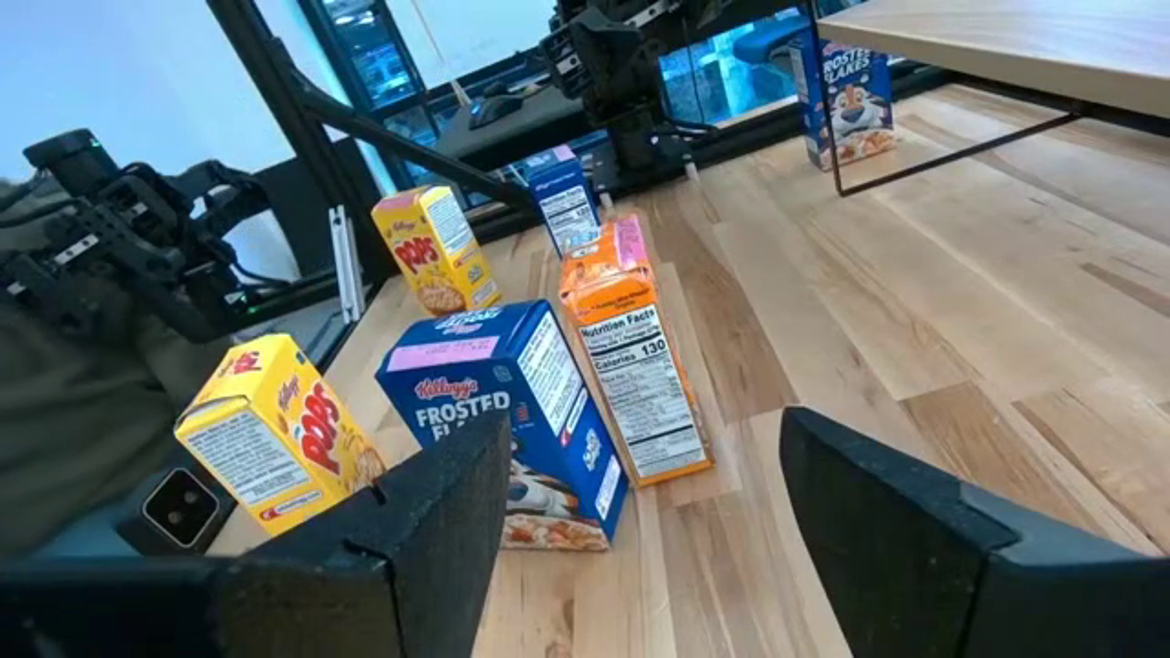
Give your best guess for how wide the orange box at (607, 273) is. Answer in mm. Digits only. 38
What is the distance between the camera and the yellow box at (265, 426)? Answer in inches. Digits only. 11.3
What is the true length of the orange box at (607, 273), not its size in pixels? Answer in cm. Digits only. 13.1
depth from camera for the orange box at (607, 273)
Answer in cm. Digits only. 26.2
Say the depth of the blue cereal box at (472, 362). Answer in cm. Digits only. 23.6
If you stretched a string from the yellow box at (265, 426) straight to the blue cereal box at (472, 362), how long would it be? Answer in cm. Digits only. 12.8
